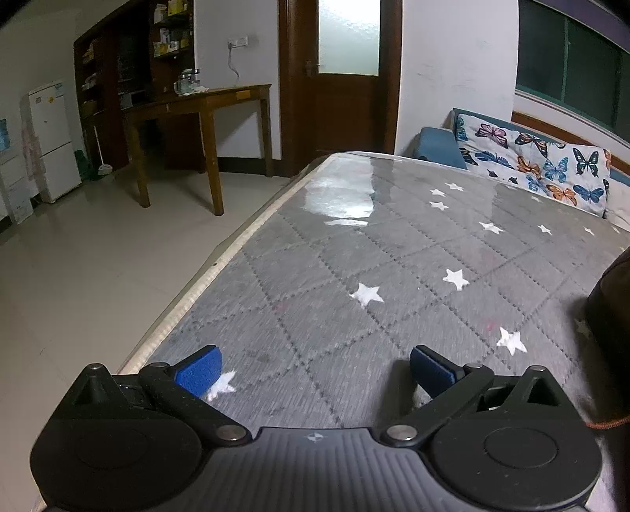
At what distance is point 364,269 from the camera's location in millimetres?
229

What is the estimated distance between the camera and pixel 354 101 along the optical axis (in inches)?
79.86

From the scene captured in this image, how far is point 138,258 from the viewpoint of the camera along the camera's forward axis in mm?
1424

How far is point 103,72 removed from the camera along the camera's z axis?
2.367m

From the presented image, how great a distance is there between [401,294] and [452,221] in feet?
0.487

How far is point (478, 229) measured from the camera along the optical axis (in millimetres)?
286

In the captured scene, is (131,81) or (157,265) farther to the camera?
(131,81)

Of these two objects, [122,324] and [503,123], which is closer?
[122,324]

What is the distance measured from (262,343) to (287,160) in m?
2.233

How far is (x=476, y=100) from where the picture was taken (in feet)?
4.924

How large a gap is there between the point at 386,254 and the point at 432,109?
185.9 cm

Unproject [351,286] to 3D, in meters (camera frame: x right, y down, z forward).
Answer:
(0.026, 0.022, 0.210)

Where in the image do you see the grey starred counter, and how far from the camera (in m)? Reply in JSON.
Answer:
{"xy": [394, 252], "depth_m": 0.247}

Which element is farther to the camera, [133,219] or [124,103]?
[124,103]

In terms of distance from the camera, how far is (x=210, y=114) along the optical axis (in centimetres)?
141.5

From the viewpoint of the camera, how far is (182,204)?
196.6 centimetres

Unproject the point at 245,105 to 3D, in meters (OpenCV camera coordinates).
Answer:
(-0.550, -1.212, 2.087)

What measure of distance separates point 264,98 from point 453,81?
1339 millimetres
